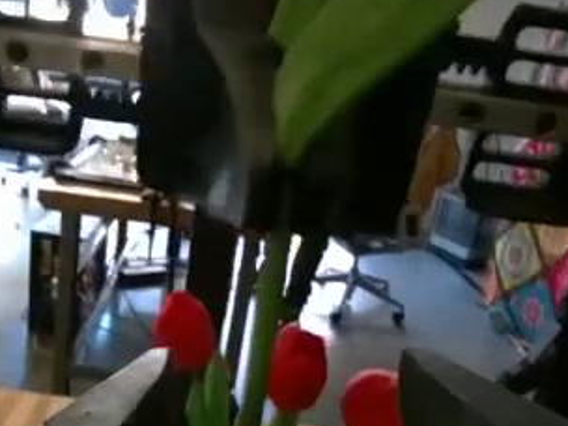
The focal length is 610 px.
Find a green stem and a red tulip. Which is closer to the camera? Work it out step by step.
Green stem: pixel (266, 324), depth: about 13.8 cm
Red tulip: pixel (298, 352), depth: about 28.5 cm
Comparison: 13.8 < 28.5
Closer: green stem
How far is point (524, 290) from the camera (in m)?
3.372
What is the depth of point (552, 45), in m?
0.165
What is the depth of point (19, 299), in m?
3.001
